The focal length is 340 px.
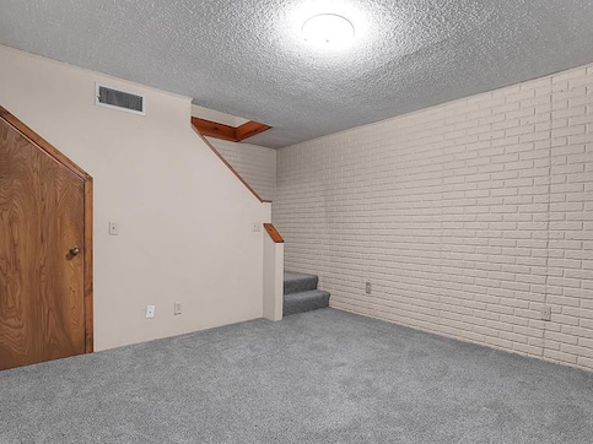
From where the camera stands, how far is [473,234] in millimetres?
3378

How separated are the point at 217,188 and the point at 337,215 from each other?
68.6 inches

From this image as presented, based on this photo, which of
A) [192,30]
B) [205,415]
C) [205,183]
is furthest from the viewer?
[205,183]

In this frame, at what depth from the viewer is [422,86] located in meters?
3.22

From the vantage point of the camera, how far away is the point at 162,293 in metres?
3.45

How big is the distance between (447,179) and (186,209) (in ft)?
9.08

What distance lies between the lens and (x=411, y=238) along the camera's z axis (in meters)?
3.93

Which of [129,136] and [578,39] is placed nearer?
[578,39]

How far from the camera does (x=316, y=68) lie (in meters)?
2.92

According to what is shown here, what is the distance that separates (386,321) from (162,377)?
8.49ft

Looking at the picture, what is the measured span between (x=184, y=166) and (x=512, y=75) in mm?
3162

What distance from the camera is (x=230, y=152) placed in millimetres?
5306

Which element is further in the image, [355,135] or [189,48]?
[355,135]

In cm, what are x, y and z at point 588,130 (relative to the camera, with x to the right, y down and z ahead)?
(235, -73, 267)

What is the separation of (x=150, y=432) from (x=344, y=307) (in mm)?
3164

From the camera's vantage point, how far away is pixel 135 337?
3273mm

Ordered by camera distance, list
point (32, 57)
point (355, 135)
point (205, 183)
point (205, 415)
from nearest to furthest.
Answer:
point (205, 415)
point (32, 57)
point (205, 183)
point (355, 135)

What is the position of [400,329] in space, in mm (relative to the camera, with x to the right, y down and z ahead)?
(1188, 1220, 3786)

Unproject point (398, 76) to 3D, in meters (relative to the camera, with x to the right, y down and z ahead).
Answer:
(0.90, -1.27, 3.03)

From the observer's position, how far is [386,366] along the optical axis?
8.96 feet

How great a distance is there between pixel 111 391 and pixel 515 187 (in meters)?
3.65

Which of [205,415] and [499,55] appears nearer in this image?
[205,415]

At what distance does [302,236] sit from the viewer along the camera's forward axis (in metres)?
5.36
